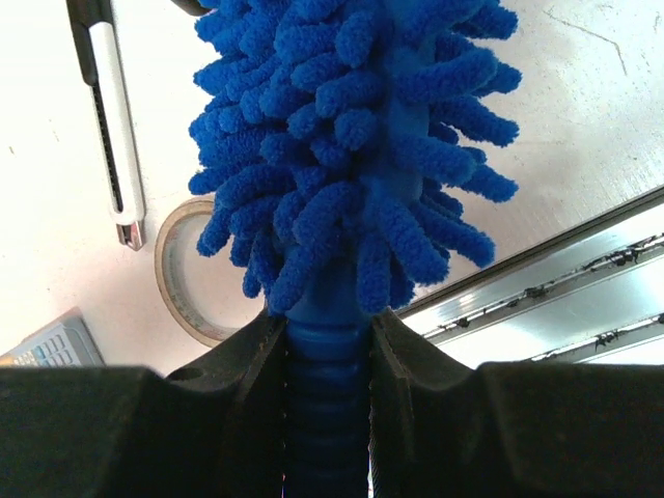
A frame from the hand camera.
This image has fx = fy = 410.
### nearer the camera? the point at 332,193 or the point at 186,229
point at 332,193

### nearer the camera? the point at 203,196 or the duster located at 342,135
duster located at 342,135

### nearer the camera? the point at 274,171 or the point at 20,315
point at 274,171

### nearer the camera? the point at 254,321 or the point at 190,447
point at 190,447

### How far off is the point at 274,171 from the duster located at 342,135 in m? Number only.
0.023

